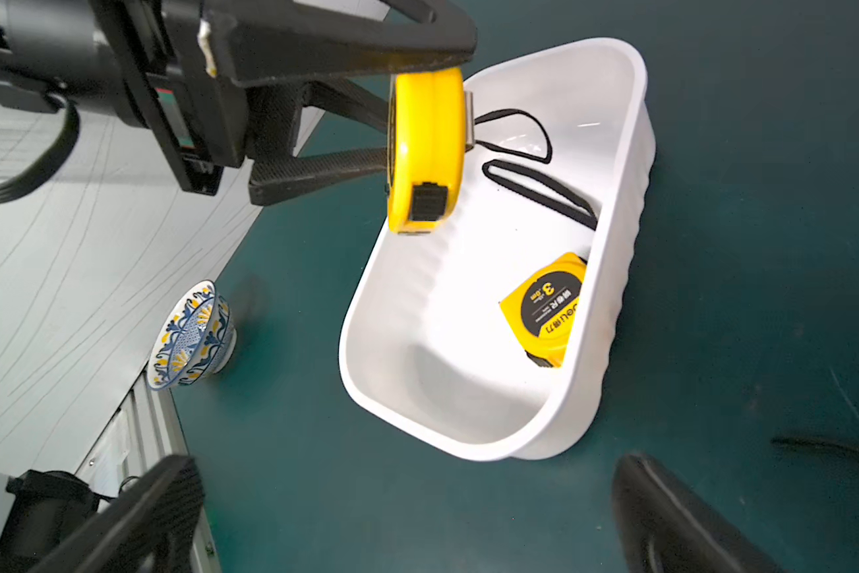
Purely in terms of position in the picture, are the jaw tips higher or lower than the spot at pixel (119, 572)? The jaw tips are higher in the picture.
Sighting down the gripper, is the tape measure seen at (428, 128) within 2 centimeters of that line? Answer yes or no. No
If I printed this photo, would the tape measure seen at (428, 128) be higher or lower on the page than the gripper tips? In the photo, the tape measure seen at (428, 128) appears higher than the gripper tips.
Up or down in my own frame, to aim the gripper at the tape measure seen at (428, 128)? Move the gripper up.
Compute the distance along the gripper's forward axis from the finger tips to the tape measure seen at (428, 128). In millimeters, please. About 78 millimeters along the axis.
